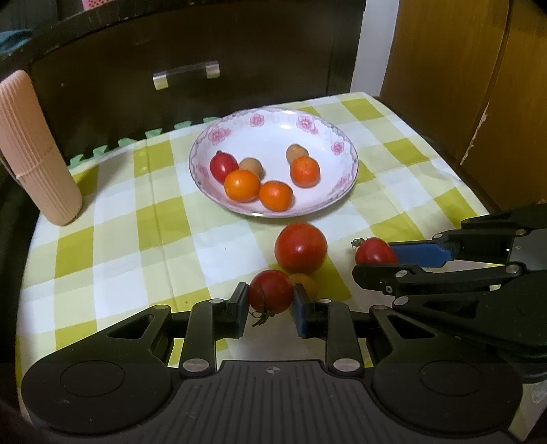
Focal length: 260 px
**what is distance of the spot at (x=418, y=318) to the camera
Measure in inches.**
3.5 inches.

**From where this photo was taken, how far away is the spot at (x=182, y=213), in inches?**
10.2 inches.

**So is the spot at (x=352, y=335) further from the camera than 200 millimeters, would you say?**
No.

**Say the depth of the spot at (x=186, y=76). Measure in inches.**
11.2 inches.

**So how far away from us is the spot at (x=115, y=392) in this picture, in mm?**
44 millimeters.

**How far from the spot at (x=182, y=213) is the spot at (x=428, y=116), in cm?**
84.5 centimeters.

